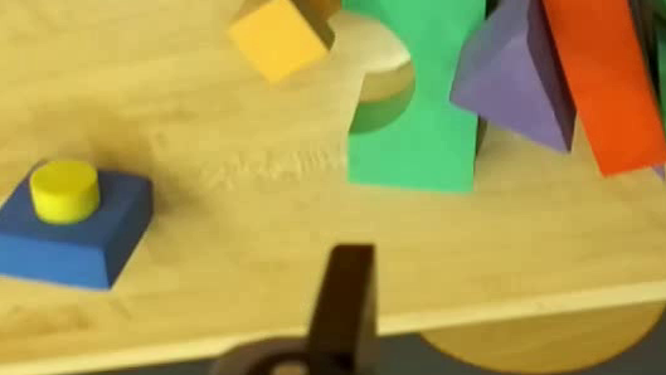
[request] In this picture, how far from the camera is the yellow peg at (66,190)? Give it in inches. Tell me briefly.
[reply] The yellow peg at (66,190) sits 23.3 in from the camera.
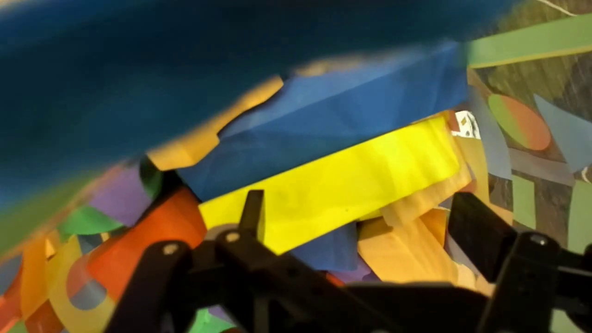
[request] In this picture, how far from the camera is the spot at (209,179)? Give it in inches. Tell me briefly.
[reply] The spot at (209,179) sits 7.8 in from the camera.
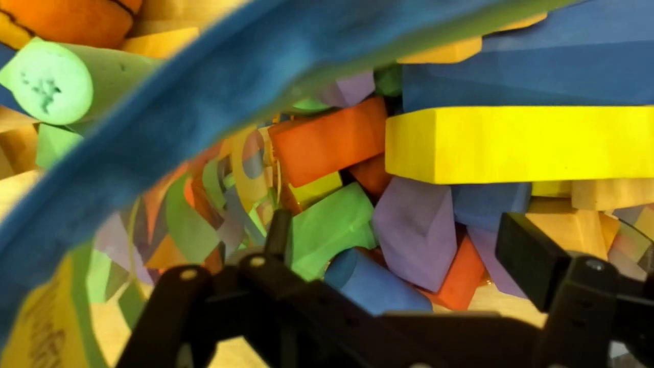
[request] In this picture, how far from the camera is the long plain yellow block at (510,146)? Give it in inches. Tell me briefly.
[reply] The long plain yellow block at (510,146) sits 7.2 in from the camera.
